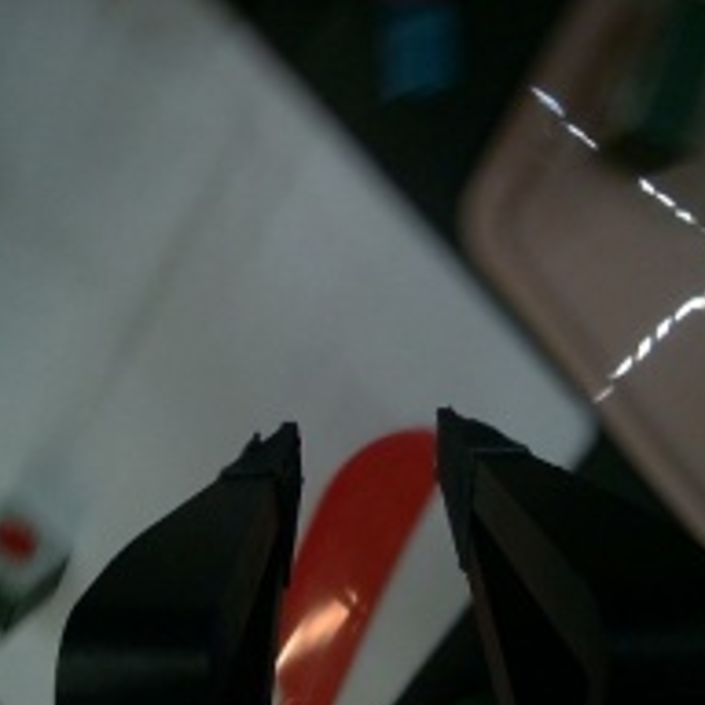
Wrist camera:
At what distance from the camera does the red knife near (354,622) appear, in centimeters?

The red knife near (354,622) has a depth from the camera of 25.2 centimeters.

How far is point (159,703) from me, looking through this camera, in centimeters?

Point (159,703) lies at roughly 6.8 centimeters from the camera.

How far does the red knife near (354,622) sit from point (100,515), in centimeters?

Measured point to point, point (100,515) and the red knife near (354,622) are 12.6 centimeters apart.

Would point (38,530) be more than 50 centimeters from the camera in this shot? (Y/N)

N.

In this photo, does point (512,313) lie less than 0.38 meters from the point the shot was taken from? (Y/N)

Y.

